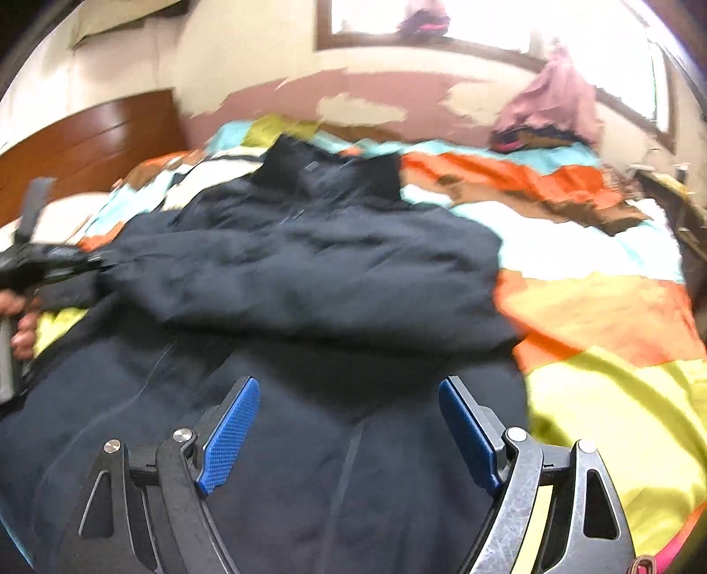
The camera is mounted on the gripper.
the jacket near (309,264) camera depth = 0.229 meters
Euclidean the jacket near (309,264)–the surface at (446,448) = 0.176 meters
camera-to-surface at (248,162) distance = 0.511 meters
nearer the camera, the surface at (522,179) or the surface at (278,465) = the surface at (278,465)
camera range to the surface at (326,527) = 0.100 meters
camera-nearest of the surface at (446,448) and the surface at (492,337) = the surface at (446,448)
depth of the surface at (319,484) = 0.120 meters
